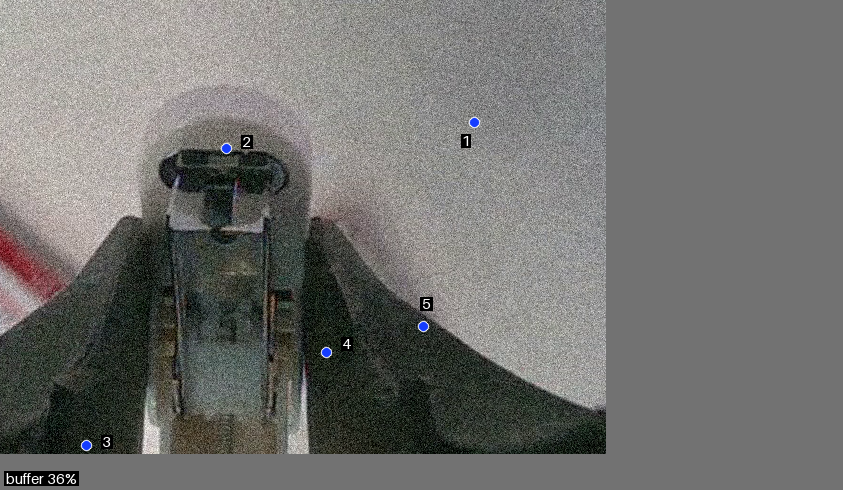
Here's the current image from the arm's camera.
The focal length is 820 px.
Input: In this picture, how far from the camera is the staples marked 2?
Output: The scene depth at the staples marked 2 is 12.7 cm.
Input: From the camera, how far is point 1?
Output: The distance between the lens and point 1 is 24.4 cm.
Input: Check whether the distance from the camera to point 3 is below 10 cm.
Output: Yes.
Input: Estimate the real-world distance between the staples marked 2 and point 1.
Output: In the real scene, the staples marked 2 and point 1 are separated by 13.4 cm, point to point.
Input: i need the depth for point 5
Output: Point 5 is at a depth of 9.8 cm.
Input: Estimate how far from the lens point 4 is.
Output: The distance between the lens and point 4 is 9.6 cm.
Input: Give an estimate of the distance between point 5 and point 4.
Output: As the crow flies, point 5 to point 4 is 1.2 cm.
